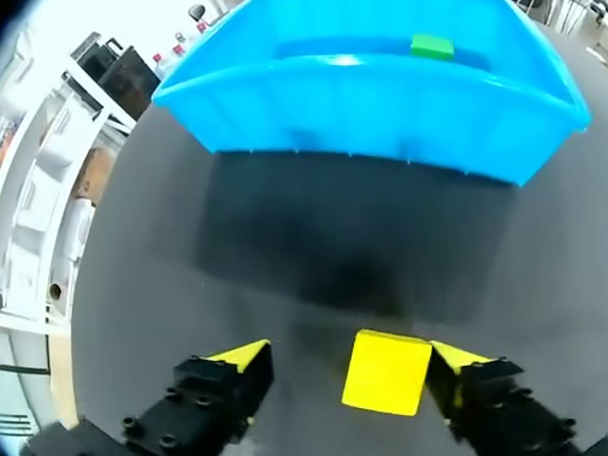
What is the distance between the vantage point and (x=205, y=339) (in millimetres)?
138

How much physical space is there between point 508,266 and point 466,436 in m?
0.095

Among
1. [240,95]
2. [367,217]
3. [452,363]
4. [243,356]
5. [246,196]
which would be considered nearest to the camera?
[452,363]

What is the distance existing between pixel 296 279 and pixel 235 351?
52 mm

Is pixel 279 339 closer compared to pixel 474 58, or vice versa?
pixel 279 339

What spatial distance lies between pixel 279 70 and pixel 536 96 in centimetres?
10.4

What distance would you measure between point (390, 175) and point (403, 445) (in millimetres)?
154

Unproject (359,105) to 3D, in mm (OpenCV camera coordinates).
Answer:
(23, -56, 104)

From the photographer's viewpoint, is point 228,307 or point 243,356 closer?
point 243,356

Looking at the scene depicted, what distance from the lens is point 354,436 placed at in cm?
9.7

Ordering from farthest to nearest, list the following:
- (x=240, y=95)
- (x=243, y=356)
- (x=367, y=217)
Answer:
(x=367, y=217)
(x=240, y=95)
(x=243, y=356)

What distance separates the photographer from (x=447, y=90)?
77mm

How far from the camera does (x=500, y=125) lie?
80mm

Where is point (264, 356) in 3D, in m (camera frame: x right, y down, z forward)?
(-0.020, 0.057, 0.104)

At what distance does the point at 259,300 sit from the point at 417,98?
0.127 metres

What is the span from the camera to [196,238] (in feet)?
0.537

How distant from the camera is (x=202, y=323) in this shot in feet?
0.465

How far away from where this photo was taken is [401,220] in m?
0.129

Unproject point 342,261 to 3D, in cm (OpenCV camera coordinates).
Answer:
(2.0, 1.8, 13.1)

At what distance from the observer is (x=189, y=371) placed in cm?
7.5

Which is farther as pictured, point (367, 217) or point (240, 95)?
point (367, 217)

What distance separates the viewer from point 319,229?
0.462ft

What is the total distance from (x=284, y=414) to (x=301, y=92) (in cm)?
16.3
